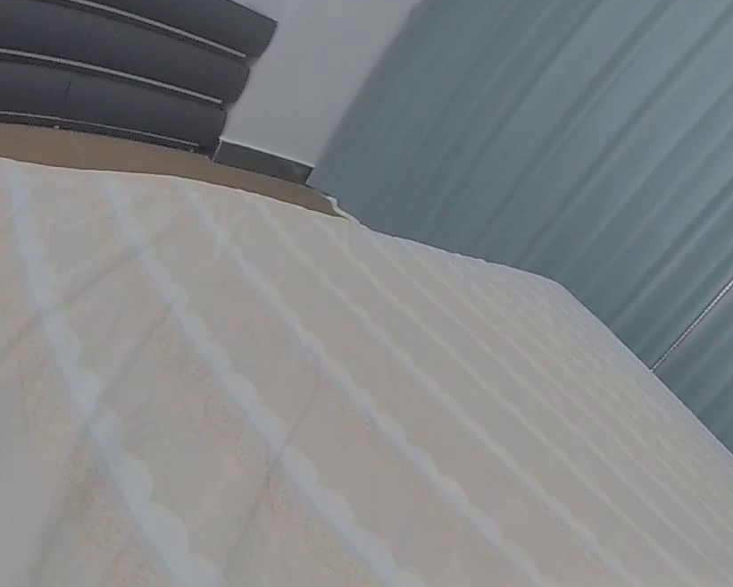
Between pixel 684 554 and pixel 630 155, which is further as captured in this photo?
pixel 630 155

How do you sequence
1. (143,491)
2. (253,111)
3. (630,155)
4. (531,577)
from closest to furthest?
1. (143,491)
2. (531,577)
3. (630,155)
4. (253,111)

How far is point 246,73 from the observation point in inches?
70.95

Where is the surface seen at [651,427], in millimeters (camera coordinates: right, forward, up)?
(414, 576, -184)

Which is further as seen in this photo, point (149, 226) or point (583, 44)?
point (583, 44)

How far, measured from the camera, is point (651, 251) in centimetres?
125.4

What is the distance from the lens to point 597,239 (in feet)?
4.509

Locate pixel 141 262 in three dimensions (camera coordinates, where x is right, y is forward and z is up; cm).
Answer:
(-15.1, 32.7, 2.6)

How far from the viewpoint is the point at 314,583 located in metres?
0.175

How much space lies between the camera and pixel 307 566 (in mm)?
182

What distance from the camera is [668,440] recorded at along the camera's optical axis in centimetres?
57.0

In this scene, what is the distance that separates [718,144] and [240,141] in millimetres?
1712

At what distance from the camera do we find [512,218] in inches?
62.53

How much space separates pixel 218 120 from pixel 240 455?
6.140ft

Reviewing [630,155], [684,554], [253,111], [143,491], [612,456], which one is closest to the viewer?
[143,491]

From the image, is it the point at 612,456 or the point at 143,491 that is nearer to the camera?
the point at 143,491

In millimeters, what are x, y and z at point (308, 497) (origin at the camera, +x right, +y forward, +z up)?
(-33, 218, -95)

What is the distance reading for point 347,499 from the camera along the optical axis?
22.6cm

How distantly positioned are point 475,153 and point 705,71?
825mm

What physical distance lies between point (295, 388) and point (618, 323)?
4.230 feet

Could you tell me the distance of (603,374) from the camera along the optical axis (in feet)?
2.198

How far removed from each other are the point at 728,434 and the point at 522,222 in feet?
3.194

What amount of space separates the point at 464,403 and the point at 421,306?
16.0 centimetres
